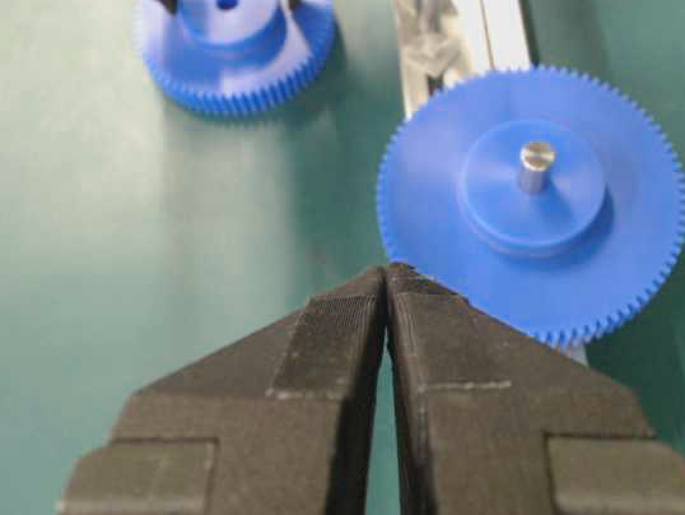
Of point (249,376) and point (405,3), point (405,3) is lower.
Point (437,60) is 30 millimetres above the tabletop.
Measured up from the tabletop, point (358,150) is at 0 millimetres.
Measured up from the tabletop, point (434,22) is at 37 millimetres.
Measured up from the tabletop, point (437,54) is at 32 millimetres.
